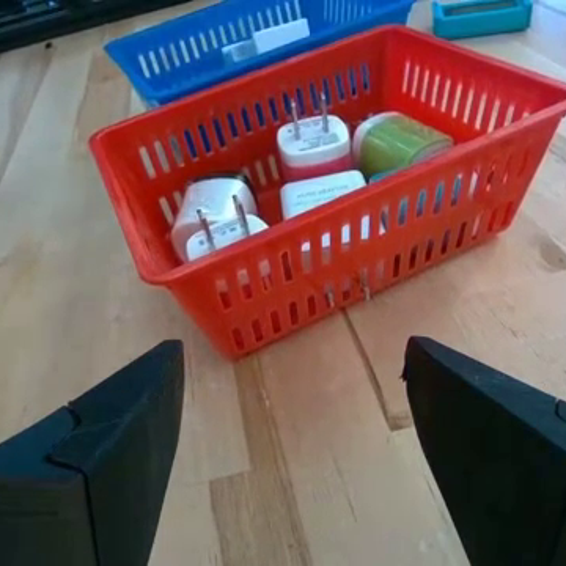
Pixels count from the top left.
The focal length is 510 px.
> fingertips to the red tray seen at (227,299) under 8 centimeters?
yes
